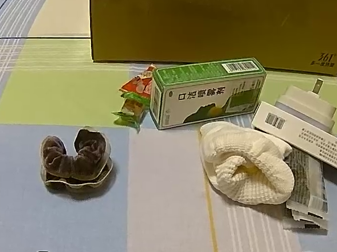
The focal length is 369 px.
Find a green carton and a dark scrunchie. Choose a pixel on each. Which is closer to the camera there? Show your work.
Green carton: at (209, 93), depth ~ 35.4 cm
Dark scrunchie: at (78, 161), depth ~ 28.8 cm
Compare the depths: 28.8 < 35.4
Answer: dark scrunchie
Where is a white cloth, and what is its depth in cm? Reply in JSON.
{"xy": [245, 161], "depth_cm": 29.5}
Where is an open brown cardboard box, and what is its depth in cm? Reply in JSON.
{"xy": [225, 16], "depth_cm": 39.1}
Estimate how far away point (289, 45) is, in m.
0.430
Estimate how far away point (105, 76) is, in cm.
41.3
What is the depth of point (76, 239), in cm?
28.1
